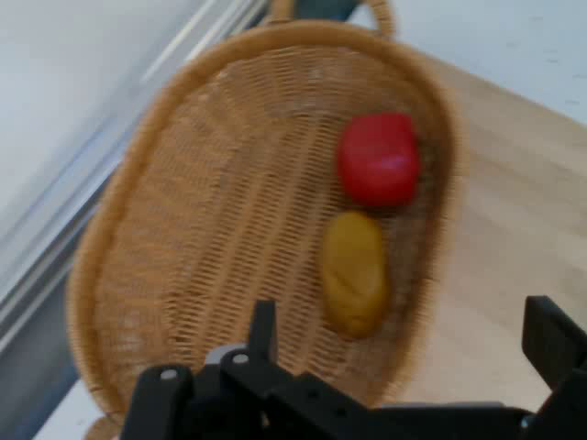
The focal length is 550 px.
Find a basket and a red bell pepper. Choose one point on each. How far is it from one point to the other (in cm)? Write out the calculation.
Basket: at (203, 230), depth ≈ 49.0 cm
Red bell pepper: at (378, 159), depth ≈ 41.3 cm
Gap in the image plane ≈ 15.3 cm
Depth gap = 49.0 - 41.3 = 7.7 cm
Straight-line distance = √(gap in the image plane² + depth gap²) = √(15.3² + 7.7²) = 17.1 cm
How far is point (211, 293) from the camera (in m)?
0.47
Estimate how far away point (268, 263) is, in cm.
46.8
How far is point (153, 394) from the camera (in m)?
0.11
